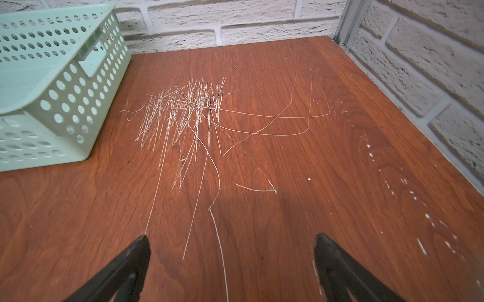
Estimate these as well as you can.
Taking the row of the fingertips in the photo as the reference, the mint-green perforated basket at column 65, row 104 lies above it.
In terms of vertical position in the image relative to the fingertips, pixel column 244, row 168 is further up.
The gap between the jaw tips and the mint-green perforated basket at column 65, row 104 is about 0.22 m.
